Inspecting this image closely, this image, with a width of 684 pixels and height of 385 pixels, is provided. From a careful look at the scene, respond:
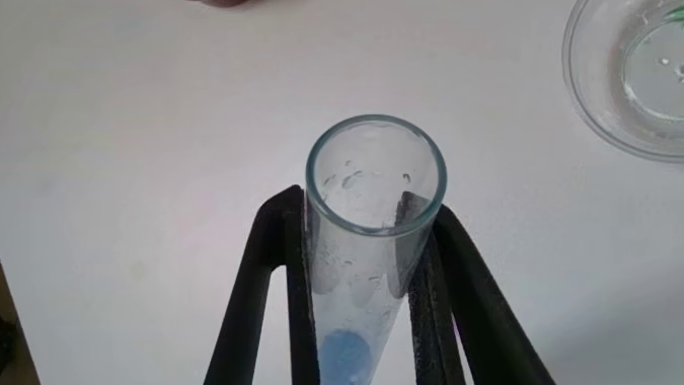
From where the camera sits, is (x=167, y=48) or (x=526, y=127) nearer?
(x=526, y=127)

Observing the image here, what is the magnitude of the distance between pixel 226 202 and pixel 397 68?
4.96 inches

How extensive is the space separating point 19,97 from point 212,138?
0.18 m

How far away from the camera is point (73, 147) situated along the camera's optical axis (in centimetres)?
44.1

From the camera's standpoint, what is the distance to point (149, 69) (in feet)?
1.37

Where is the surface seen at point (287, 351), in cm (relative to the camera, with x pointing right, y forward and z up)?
(-3.1, 36.0, -8.9)

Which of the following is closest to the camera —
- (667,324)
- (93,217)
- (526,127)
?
(667,324)

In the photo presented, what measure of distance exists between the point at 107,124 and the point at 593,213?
0.991 ft

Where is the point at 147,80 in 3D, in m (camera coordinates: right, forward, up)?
(-0.125, 0.417, 0.072)

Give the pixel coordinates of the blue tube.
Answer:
[364, 279]

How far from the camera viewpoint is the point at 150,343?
0.40 m

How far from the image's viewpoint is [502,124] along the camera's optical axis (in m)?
0.33

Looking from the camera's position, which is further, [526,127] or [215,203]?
[215,203]

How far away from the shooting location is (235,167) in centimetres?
38.6

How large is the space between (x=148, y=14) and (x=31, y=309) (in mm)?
222

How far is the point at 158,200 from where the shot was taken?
407 mm

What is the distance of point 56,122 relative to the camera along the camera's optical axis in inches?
17.67

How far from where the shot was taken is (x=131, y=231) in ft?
1.36
